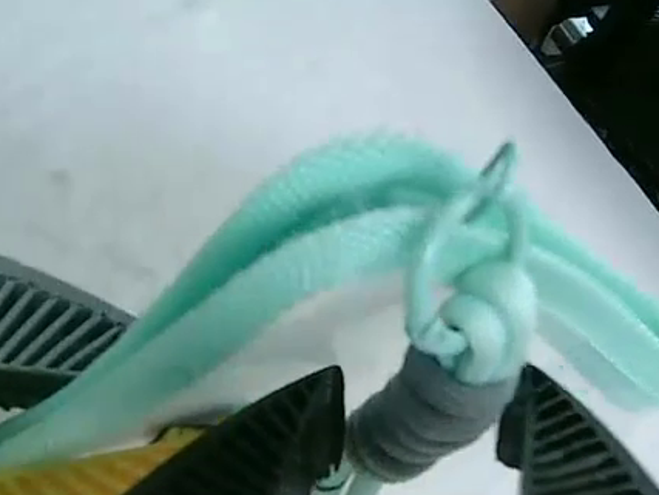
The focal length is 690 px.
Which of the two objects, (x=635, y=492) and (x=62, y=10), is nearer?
(x=635, y=492)

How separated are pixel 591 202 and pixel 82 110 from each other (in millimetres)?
297

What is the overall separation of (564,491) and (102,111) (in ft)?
1.00

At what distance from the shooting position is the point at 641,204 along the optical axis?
1.457 ft

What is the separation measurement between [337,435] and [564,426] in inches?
1.72

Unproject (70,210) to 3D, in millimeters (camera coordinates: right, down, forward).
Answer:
(-113, -16, 318)

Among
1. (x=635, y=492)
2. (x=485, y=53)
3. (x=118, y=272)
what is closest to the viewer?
(x=635, y=492)

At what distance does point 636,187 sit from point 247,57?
26.3 centimetres

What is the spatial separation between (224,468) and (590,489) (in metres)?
0.05

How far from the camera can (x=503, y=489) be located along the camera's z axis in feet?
1.07

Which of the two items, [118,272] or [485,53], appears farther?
[485,53]

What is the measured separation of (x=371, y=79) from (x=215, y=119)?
10.1cm

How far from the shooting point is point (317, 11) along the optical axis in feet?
1.38

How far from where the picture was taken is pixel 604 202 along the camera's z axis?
434 mm

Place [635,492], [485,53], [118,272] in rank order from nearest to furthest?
[635,492] < [118,272] < [485,53]

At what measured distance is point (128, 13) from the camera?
37.6cm

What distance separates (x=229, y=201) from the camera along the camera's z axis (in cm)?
34.6

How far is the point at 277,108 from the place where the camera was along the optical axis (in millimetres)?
380

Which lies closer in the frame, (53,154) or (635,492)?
(635,492)

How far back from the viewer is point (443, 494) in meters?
0.32

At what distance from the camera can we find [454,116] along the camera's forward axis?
1.386 ft

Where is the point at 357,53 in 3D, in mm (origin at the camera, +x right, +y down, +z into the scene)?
(17, -116, 417)

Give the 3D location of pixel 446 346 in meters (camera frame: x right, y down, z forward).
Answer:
(0.019, 0.016, 0.112)
